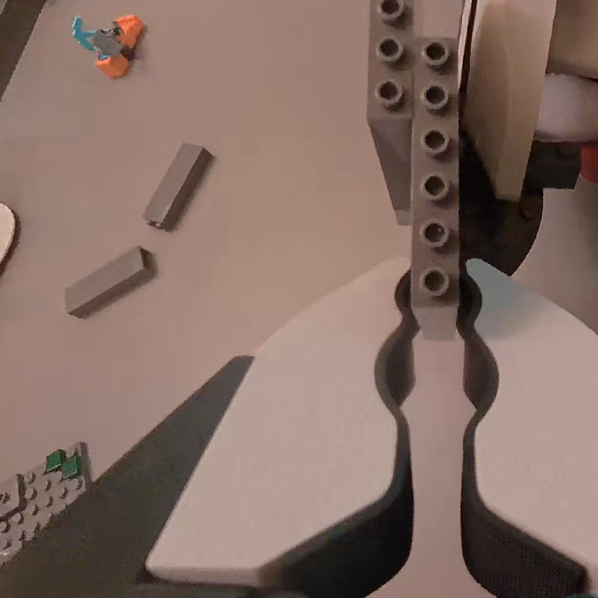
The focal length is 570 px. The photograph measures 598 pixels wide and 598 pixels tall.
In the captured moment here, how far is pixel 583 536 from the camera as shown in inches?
2.36

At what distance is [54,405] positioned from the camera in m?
0.328

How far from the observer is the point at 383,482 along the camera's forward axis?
0.072m

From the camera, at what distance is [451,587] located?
7.54 inches

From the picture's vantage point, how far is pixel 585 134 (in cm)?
16.1

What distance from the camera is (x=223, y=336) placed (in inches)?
11.38

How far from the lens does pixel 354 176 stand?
0.286 metres
